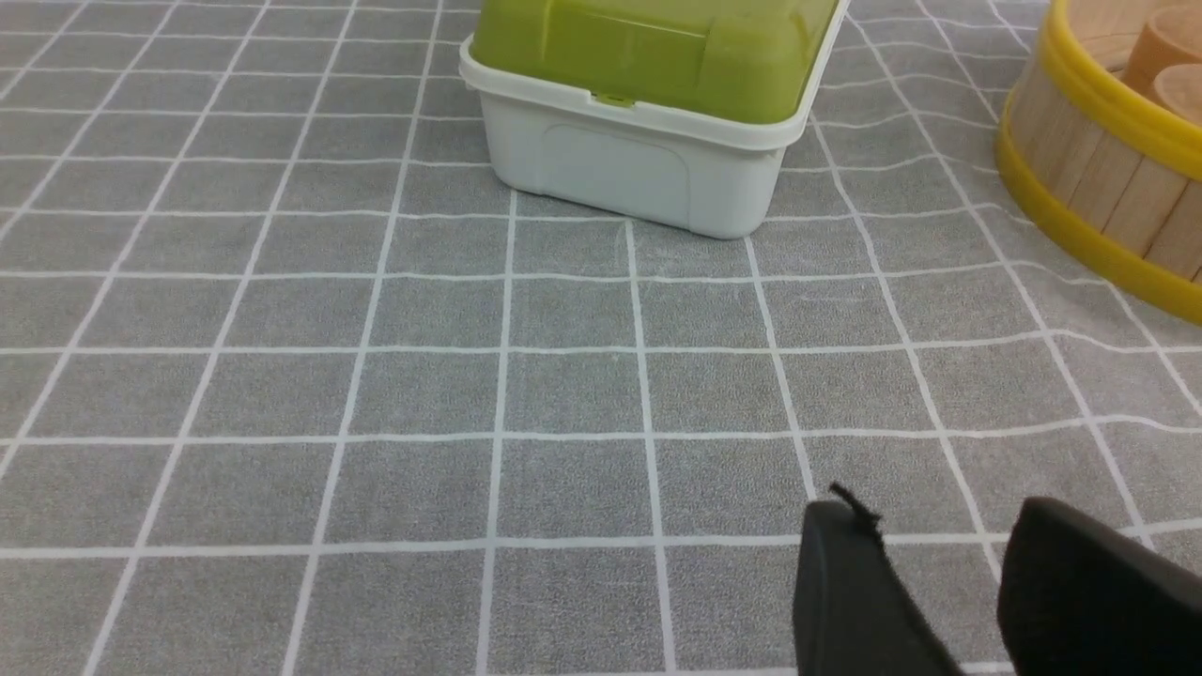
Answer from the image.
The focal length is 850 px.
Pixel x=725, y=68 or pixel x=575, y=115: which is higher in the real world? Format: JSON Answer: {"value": "pixel x=725, y=68"}
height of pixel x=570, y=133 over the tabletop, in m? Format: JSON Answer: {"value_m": 0.04}
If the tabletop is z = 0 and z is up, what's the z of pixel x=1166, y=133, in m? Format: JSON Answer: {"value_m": 0.06}
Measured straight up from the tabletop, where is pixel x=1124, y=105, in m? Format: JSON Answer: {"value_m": 0.06}
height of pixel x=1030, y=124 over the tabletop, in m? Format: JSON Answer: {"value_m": 0.03}
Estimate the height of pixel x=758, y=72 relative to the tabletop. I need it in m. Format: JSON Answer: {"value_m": 0.07}
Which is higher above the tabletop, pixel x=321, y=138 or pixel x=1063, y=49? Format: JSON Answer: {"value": "pixel x=1063, y=49"}
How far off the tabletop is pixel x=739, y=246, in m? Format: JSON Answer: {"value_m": 0.00}
